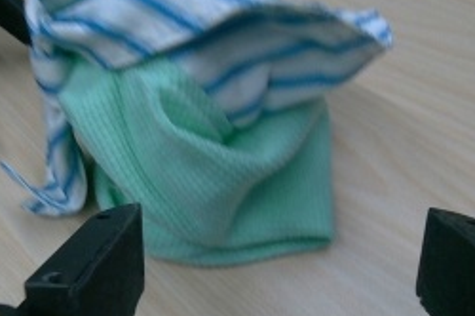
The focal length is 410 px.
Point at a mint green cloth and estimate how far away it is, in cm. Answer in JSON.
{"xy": [228, 185], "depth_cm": 14.3}
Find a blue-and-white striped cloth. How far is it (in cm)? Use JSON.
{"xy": [265, 46], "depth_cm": 13.8}
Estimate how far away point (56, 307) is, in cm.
6.5
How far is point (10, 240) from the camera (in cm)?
18.6
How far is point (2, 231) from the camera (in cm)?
18.9
